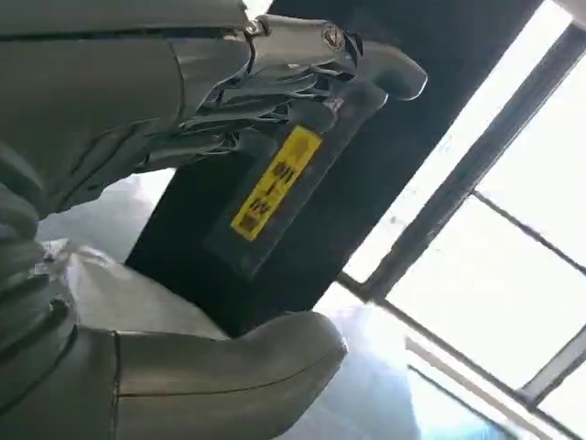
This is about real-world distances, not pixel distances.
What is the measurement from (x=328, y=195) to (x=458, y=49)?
11.3cm

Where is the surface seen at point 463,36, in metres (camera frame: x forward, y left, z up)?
(0.219, -0.097, 0.104)

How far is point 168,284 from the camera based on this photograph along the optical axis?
0.966 ft

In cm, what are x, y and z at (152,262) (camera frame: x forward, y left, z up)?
(29.5, 10.3, -3.1)

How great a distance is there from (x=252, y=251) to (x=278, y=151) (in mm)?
69

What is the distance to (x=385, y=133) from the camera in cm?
23.6

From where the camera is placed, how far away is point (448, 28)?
221mm

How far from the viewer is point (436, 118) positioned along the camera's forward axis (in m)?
0.228

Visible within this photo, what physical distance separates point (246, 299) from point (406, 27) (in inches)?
7.86

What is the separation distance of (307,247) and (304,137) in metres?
0.070

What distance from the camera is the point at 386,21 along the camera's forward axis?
0.228 m

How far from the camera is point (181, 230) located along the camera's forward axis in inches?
11.09

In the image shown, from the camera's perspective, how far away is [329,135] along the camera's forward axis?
0.799 feet

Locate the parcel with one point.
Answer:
[128, 306]

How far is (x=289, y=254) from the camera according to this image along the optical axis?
0.262 metres
